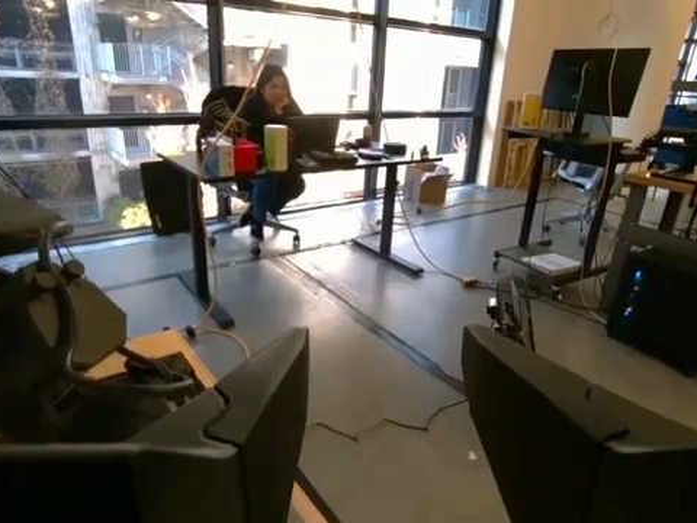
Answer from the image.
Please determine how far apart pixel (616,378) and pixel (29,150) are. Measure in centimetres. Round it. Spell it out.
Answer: three hundred seventy-five centimetres
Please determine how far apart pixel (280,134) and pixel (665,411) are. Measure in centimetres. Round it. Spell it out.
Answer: two hundred sixteen centimetres
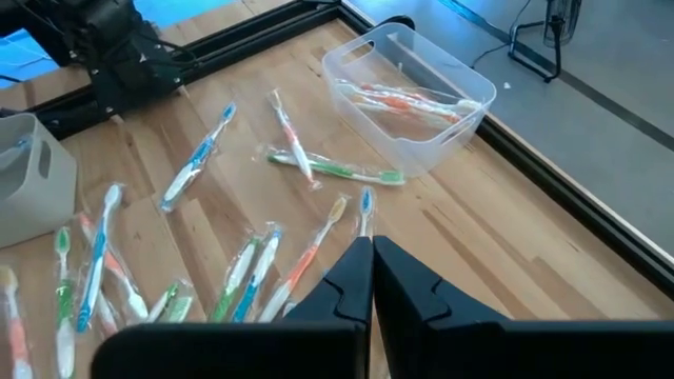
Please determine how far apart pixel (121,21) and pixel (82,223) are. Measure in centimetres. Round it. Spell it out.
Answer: twenty-seven centimetres
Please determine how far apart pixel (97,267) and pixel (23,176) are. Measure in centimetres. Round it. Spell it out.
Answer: sixteen centimetres
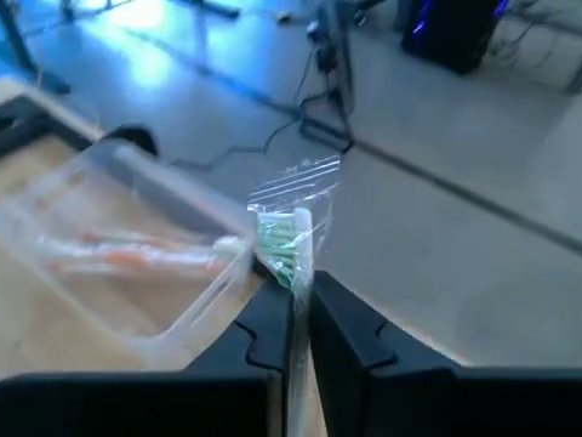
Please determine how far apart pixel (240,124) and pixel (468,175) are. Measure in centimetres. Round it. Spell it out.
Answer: one hundred eleven centimetres
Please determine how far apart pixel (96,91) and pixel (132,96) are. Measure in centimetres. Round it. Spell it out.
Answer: twenty-two centimetres
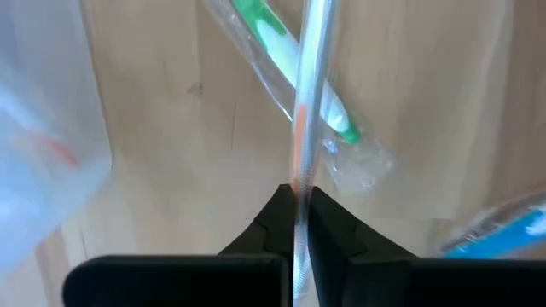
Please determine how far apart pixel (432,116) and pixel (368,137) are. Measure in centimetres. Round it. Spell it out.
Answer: three centimetres
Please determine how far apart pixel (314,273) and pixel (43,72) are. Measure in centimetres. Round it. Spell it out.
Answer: sixteen centimetres
